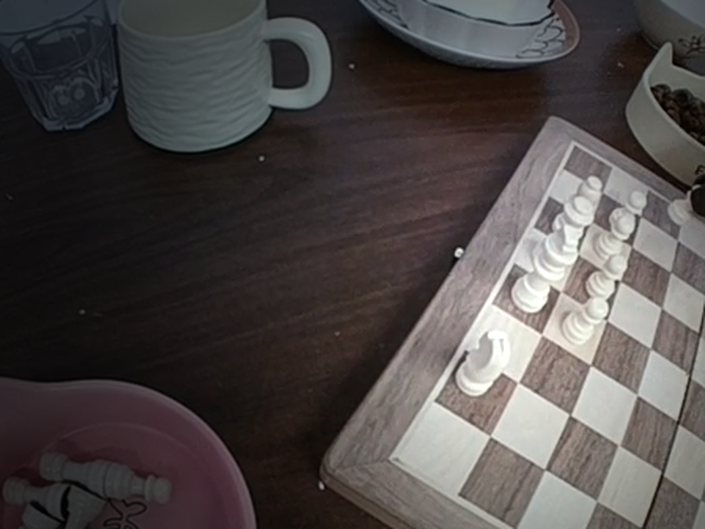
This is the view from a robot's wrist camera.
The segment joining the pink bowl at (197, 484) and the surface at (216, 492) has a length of 1.4 centimetres.
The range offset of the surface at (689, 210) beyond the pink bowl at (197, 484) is 9.0 centimetres.
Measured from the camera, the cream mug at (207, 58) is 27.0 centimetres away.
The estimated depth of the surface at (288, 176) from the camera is 32.1 centimetres.
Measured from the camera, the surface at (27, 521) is 17.1 centimetres away.
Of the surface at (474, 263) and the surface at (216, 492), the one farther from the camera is the surface at (474, 263).
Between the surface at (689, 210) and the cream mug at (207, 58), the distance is 30.3 centimetres.
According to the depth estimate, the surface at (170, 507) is 19.8 centimetres from the camera.
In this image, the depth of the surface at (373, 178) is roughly 32.7 centimetres.
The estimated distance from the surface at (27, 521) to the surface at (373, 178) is 26.6 centimetres.
